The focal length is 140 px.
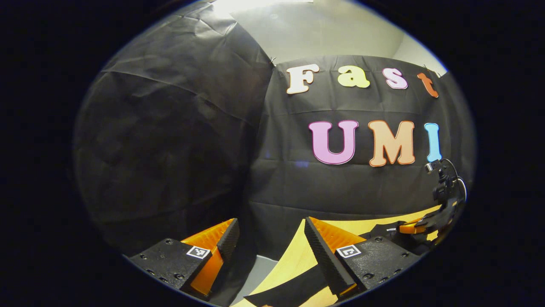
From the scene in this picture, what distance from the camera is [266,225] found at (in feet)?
3.065

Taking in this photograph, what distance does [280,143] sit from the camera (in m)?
0.975

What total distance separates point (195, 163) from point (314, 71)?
1.118 meters

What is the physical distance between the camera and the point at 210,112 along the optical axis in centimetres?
44.3

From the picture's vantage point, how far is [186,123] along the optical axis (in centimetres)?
34.1

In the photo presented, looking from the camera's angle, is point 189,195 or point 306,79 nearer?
point 189,195

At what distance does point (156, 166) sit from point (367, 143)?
980 mm

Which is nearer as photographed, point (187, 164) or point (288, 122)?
point (187, 164)

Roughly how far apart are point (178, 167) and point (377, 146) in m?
0.955

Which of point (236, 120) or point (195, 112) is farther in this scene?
point (236, 120)

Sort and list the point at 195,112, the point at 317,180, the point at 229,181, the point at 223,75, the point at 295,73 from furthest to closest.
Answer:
the point at 295,73 > the point at 317,180 > the point at 229,181 > the point at 223,75 > the point at 195,112

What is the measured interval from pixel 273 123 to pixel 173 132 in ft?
2.614

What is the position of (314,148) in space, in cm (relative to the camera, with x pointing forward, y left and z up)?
(85.4, -28.0, 5.3)

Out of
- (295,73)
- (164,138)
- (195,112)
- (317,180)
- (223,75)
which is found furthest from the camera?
(295,73)

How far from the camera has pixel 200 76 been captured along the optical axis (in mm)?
336

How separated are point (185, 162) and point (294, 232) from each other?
0.895m

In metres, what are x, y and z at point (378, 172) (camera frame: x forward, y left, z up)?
(0.622, -0.637, -0.117)

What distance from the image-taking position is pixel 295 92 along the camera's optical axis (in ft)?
3.144

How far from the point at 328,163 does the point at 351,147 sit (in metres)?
0.190

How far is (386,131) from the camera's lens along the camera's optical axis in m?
0.580

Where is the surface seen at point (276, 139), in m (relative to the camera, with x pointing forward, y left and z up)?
(0.988, -0.036, 0.131)

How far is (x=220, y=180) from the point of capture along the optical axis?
0.565 metres

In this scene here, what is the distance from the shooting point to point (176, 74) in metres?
0.240
